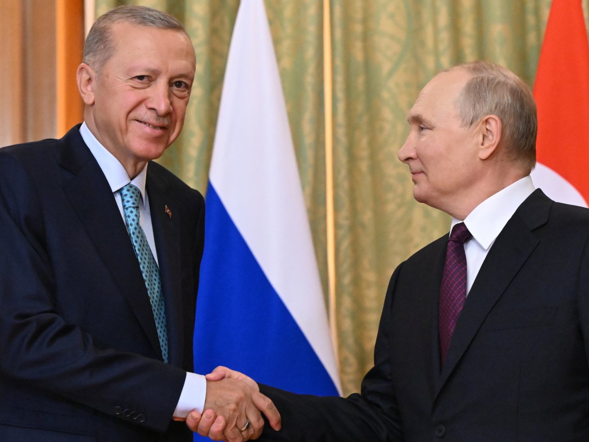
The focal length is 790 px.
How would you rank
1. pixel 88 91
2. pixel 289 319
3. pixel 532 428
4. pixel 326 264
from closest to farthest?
pixel 532 428
pixel 88 91
pixel 289 319
pixel 326 264

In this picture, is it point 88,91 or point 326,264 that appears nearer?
point 88,91

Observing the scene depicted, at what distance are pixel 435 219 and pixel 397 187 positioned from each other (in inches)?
9.4

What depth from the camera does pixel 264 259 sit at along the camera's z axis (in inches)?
126

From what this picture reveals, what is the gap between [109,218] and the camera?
203 centimetres

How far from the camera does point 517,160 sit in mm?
2183

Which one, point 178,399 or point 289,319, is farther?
point 289,319

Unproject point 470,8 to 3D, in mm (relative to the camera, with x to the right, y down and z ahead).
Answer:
(841, -1016, 3792)

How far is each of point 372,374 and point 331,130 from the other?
1588 millimetres

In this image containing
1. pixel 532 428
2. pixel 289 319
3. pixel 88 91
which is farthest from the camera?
pixel 289 319

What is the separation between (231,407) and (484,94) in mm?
1119

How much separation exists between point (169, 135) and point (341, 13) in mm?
1845

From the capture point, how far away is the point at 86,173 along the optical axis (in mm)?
2070

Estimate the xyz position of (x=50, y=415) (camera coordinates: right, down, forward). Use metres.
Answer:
(-0.58, 0.47, 1.91)

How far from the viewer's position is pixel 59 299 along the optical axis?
1.94 m

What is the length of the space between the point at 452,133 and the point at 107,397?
45.4 inches

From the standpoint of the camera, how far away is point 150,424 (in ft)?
6.34

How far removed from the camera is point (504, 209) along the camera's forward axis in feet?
7.02

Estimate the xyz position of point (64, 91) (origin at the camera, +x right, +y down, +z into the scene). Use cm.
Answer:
(-107, -60, 373)

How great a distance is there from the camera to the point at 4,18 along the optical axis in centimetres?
374

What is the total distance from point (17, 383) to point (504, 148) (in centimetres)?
139

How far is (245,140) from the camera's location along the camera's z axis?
3.30 meters

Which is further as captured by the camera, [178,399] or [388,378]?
[388,378]
